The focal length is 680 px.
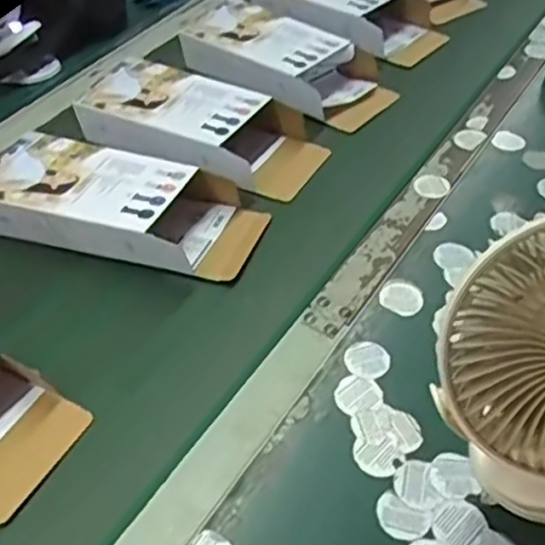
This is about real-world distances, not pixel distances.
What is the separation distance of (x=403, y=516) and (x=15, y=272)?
15.49 inches

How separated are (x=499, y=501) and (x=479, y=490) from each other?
0.51 inches

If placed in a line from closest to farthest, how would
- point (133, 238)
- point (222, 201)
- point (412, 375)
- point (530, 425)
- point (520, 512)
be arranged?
point (530, 425) → point (520, 512) → point (412, 375) → point (133, 238) → point (222, 201)

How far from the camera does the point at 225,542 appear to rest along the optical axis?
0.422 m

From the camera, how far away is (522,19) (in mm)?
751

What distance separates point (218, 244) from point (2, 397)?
0.208m

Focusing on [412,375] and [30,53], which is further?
[30,53]

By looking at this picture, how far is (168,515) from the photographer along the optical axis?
43.6 centimetres

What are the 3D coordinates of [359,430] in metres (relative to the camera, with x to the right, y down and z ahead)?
(0.060, 0.108, 0.468)

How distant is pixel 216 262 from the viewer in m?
0.577

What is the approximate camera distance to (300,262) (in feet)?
1.873

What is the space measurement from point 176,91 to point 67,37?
211 mm

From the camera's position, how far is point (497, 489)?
0.431 metres

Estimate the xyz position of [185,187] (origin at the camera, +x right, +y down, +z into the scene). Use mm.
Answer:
(-76, -74, 597)

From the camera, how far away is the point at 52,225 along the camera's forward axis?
577 millimetres

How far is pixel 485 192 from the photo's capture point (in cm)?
60.4

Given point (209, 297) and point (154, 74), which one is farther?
point (154, 74)

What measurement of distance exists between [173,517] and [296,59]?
0.456 m

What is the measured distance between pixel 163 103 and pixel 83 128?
0.093 m

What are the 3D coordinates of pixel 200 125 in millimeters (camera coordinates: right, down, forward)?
(-67, -136, 630)

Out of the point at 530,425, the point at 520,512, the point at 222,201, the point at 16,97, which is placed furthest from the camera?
the point at 16,97

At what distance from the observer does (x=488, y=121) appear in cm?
66.1

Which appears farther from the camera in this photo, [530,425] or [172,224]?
[172,224]
